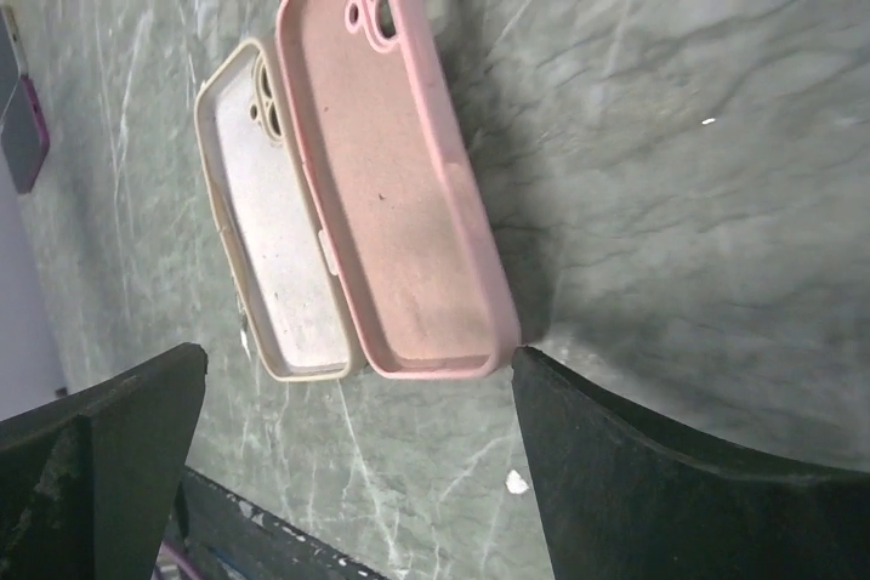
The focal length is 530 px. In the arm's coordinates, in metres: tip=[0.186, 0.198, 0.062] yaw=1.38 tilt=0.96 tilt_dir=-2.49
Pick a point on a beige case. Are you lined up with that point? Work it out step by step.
Beige case: pixel (278, 232)
Spot straight below the gripper: (469, 313)
Error right in the picture: about -0.107 m
Error up in the picture: about 0.015 m
Picture right, in the arm's axes = (cos(yaw), sin(yaw)) = (cos(1.38), sin(1.38)) = (0.190, 0.982)
Picture up, in the arm's axes = (-sin(yaw), cos(yaw)) = (-0.982, 0.190)
Move = error right * picture right + error up * picture up = -0.107 * (0.190, 0.982) + 0.015 * (-0.982, 0.190) = (-0.035, -0.102) m
New position = tip + move = (0.186, 0.198) + (-0.035, -0.102) = (0.151, 0.096) m
Length of the move = sqrt((-0.035)^2 + (-0.102)^2) = 0.108 m
Lined up (within 0.02 m)? 0.108 >= 0.02, so no
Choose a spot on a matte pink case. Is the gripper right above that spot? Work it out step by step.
Matte pink case: pixel (398, 206)
Spot straight below the gripper: (469, 313)
Error right in the picture: about -0.033 m
Error up in the picture: about 0.034 m
Picture right, in the arm's axes = (cos(yaw), sin(yaw)) = (cos(1.38), sin(1.38)) = (0.190, 0.982)
Picture up, in the arm's axes = (-sin(yaw), cos(yaw)) = (-0.982, 0.190)
Move = error right * picture right + error up * picture up = -0.033 * (0.190, 0.982) + 0.034 * (-0.982, 0.190) = (-0.040, -0.026) m
New position = tip + move = (0.186, 0.198) + (-0.040, -0.026) = (0.146, 0.172) m
Length of the move = sqrt((-0.040)^2 + (-0.026)^2) = 0.048 m
Lined up (within 0.02 m)? 0.048 >= 0.02, so no
